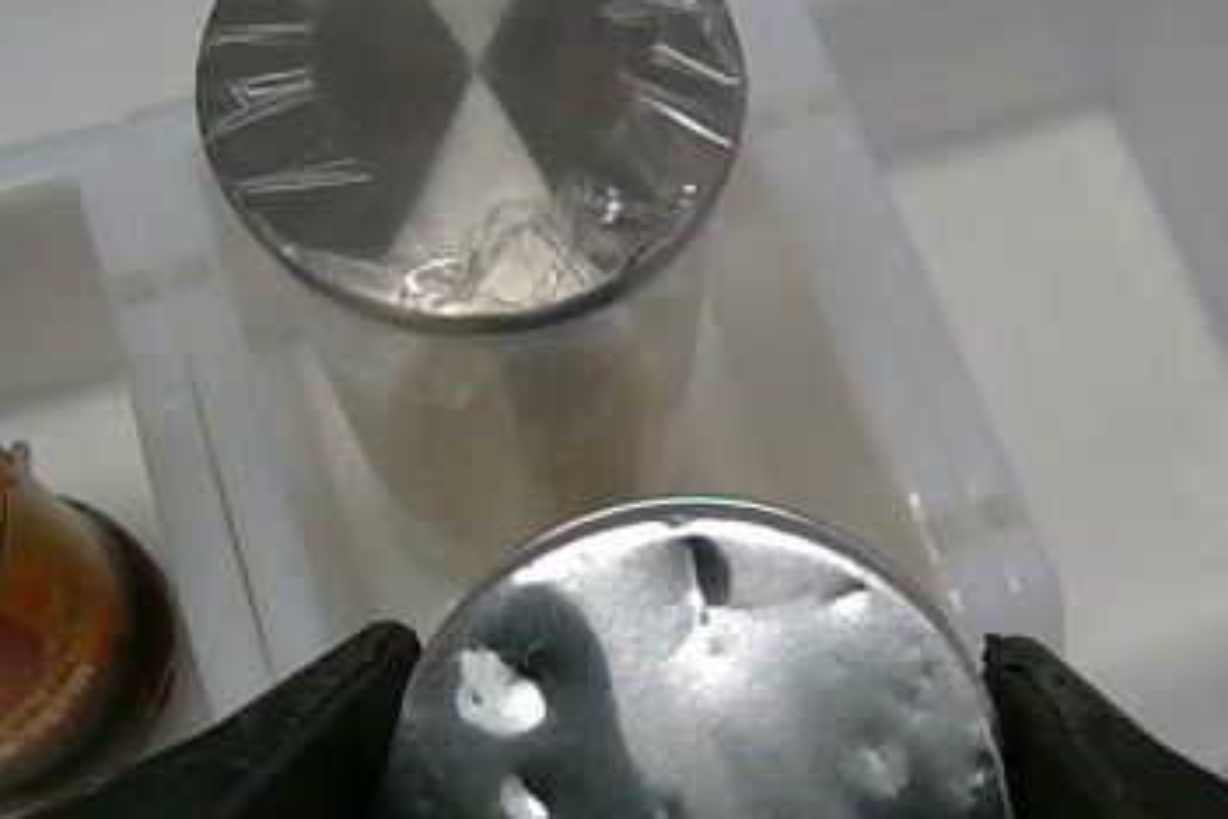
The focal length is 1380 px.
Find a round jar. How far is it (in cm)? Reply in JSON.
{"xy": [474, 99], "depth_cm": 17.1}
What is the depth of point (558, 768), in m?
0.112
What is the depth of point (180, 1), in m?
0.349
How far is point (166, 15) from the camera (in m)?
0.347
